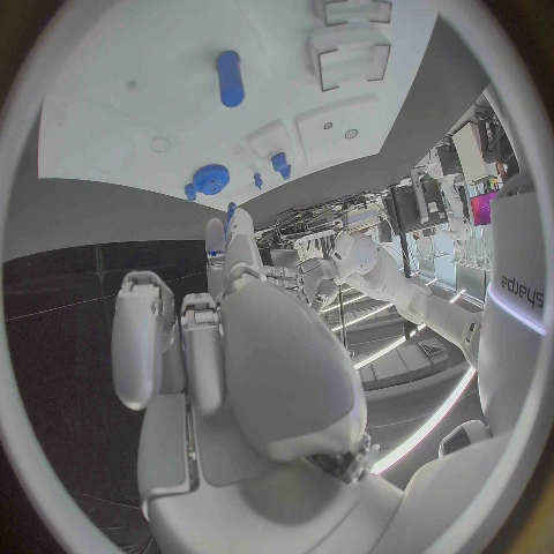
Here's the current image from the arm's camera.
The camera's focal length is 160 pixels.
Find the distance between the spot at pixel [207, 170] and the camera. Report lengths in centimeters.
~20.0 cm
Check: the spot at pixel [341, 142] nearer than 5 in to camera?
no
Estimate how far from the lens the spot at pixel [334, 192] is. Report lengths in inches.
~19.3 in
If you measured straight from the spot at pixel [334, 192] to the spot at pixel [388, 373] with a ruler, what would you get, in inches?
~164.6 in
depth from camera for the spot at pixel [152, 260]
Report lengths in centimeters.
~63.0 cm
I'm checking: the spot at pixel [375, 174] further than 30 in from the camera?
no
